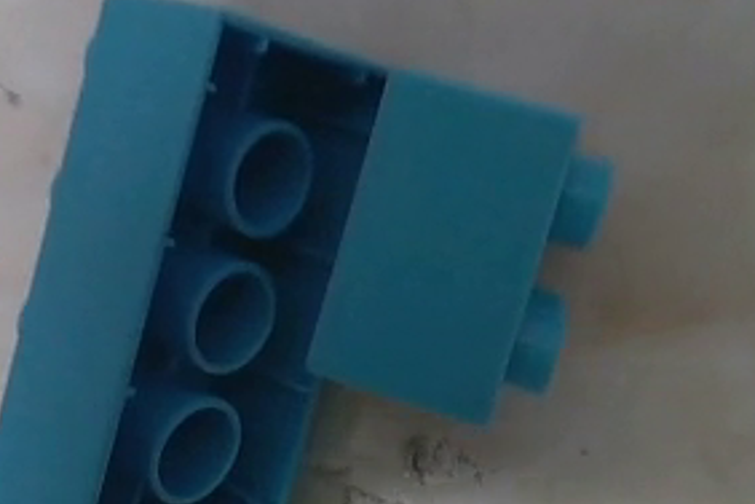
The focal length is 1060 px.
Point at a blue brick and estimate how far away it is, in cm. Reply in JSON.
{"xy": [437, 315], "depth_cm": 10.3}
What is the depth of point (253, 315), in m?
0.121
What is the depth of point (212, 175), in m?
0.113
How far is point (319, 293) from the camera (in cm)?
12.5
